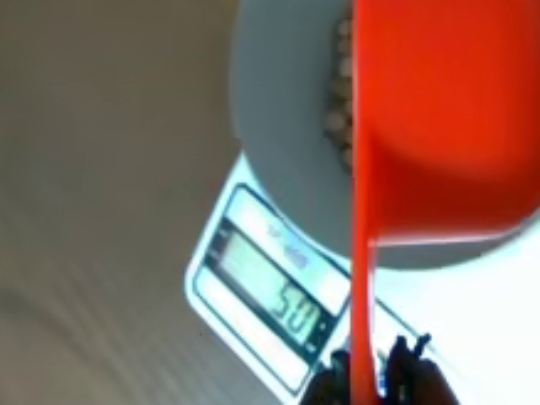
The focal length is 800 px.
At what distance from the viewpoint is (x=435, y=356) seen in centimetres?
27.0

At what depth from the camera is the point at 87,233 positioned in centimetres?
41.0

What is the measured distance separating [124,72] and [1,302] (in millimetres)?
145

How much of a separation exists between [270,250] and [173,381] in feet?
0.30

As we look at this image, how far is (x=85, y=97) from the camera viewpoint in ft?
1.36

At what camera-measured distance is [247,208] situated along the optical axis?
0.32m

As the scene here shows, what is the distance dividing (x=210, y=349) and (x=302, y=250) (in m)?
0.08

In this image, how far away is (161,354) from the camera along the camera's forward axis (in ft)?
1.23

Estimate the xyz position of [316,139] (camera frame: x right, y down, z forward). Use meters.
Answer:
(0.016, -0.021, 0.258)

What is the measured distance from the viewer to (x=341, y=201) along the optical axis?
0.809ft

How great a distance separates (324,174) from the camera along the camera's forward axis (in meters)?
0.25

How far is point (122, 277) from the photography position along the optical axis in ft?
1.29

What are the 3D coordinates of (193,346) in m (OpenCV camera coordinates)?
(-0.032, 0.063, 0.365)

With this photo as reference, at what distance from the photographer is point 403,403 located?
0.264 ft

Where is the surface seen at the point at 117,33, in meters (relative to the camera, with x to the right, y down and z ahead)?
(-0.075, -0.085, 0.404)
